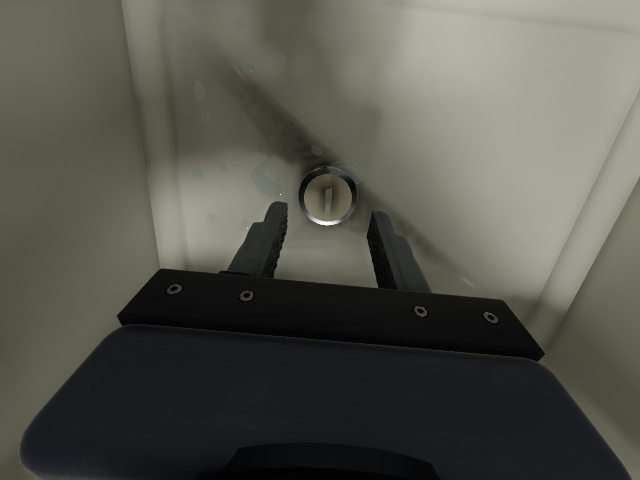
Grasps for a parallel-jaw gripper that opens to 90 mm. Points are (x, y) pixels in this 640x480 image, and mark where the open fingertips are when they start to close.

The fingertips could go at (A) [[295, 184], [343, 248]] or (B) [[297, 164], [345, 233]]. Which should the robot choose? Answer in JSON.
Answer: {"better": "B", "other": "slips"}

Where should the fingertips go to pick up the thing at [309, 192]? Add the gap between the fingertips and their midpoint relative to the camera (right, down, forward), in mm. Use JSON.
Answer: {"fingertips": [[293, 199], [361, 194]], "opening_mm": 67, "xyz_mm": [7, -42, 243]}

